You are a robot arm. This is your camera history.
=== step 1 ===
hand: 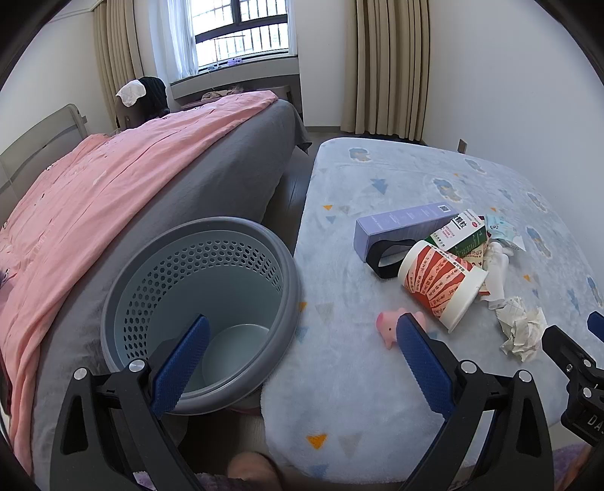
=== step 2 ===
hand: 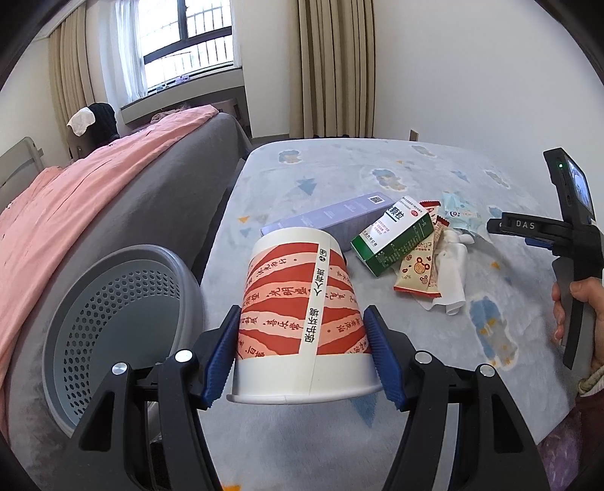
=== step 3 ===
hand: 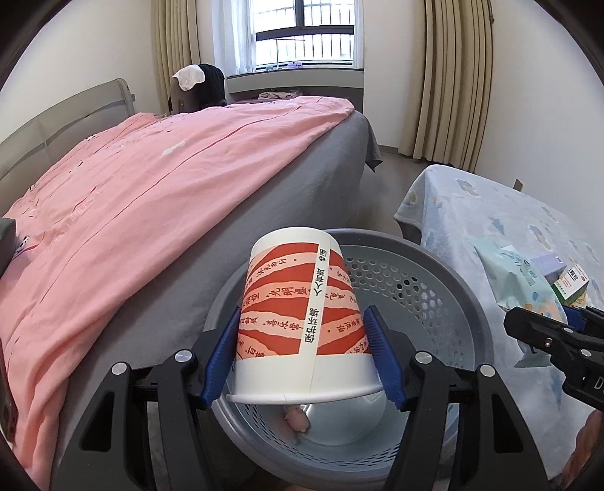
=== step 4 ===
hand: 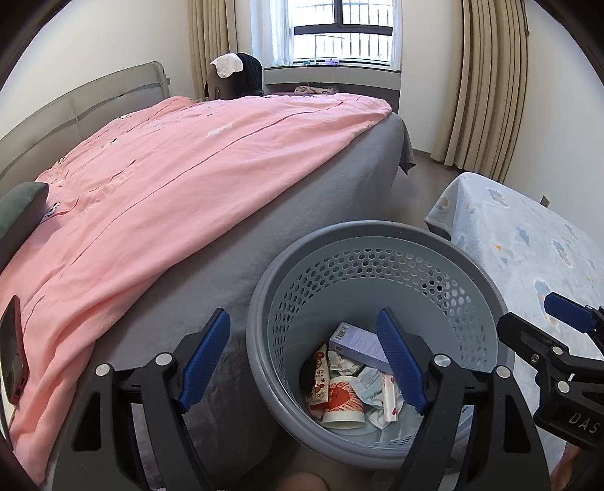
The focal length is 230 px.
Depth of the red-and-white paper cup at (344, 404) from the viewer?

29.2 cm

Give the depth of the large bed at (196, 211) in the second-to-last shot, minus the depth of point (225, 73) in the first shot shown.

-140.7 cm

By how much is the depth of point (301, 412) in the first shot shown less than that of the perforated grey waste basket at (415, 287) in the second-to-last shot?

10.1 cm

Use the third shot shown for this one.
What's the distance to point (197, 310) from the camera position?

20.1 cm

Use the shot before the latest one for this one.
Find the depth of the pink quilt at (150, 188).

25.6 cm

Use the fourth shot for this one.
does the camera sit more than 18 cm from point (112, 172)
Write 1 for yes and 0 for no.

1

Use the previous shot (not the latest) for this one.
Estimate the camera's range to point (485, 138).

126.8 cm

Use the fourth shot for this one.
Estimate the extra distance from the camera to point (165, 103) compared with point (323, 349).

83.1 cm

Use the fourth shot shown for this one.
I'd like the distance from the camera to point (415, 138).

167.8 cm

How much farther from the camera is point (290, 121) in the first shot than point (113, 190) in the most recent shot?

72.2 cm

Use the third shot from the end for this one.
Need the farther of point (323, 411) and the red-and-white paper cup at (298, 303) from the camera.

Point (323, 411)

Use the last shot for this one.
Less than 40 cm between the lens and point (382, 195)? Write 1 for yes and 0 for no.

0

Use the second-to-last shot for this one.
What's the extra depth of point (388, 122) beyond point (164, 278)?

145.3 cm

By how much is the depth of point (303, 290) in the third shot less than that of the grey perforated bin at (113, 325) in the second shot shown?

18.4 cm

